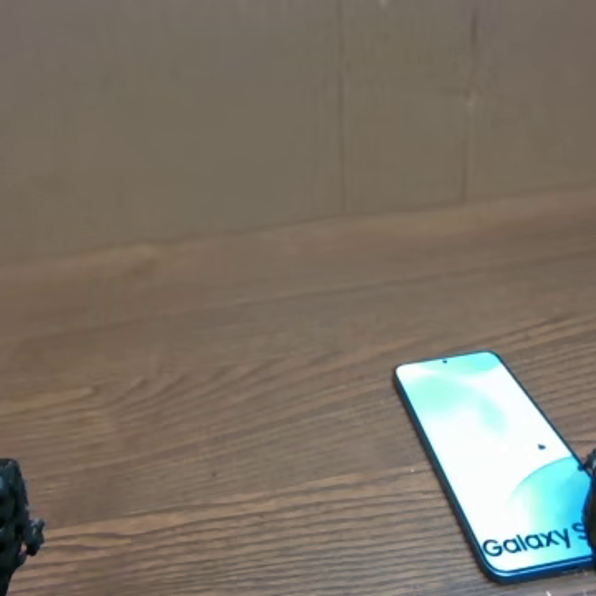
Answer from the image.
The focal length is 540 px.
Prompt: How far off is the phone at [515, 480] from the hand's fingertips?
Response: The fingertips are 22.6 cm from the phone at [515, 480].

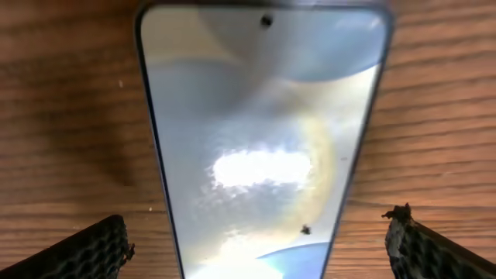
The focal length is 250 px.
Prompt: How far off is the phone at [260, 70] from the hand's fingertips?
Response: The fingertips are 5.8 cm from the phone at [260, 70].

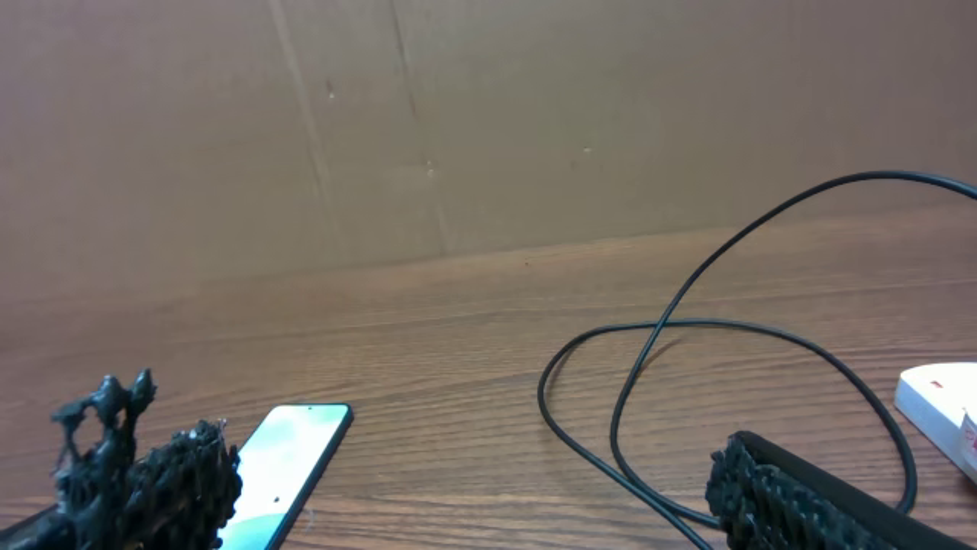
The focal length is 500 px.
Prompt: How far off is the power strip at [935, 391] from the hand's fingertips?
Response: The fingertips are 32.3 cm from the power strip at [935, 391].

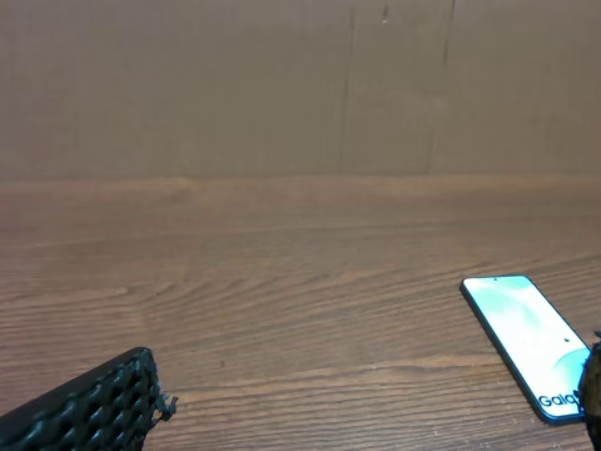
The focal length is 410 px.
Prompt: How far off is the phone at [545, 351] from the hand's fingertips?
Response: The fingertips are 28.7 cm from the phone at [545, 351].

